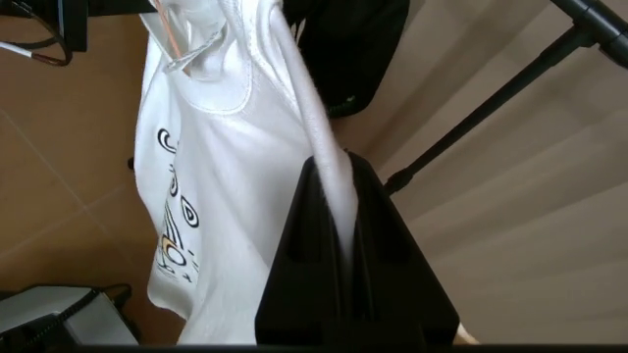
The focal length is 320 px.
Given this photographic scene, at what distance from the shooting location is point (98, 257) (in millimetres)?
1039

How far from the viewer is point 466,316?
1462 millimetres

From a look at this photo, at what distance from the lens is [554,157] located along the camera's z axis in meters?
0.776

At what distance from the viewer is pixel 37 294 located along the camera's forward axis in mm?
785

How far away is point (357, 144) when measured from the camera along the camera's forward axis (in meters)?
1.222

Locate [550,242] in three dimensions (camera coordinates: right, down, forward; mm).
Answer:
(721, 191, 935)

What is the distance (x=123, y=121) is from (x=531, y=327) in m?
1.837

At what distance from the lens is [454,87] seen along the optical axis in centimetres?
81.8

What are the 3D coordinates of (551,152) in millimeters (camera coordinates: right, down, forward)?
(596, -67, 769)

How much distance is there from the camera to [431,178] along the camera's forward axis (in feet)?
3.585

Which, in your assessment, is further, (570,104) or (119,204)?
(119,204)

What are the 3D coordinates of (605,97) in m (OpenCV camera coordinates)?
(0.595, -0.166, 0.625)

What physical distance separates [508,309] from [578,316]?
0.247 metres

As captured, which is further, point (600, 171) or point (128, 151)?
point (128, 151)

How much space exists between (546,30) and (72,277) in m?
1.421

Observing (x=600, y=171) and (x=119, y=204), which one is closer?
(x=600, y=171)

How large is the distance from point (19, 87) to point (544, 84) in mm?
1720

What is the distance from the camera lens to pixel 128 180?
1176mm

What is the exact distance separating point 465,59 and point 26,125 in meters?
1.480

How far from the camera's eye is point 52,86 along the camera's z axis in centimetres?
123.5

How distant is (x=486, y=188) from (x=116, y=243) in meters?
1.235
